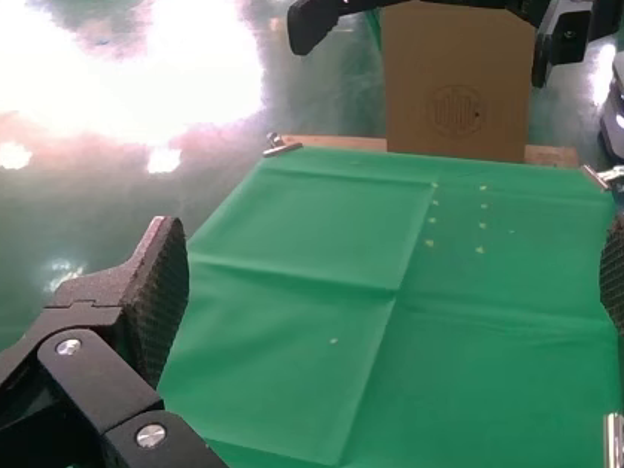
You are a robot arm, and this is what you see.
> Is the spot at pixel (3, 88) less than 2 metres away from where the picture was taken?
No.
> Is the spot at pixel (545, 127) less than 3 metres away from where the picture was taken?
Yes.
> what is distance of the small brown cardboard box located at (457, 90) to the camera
1.70 metres.
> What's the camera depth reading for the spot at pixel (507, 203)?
0.99 metres.
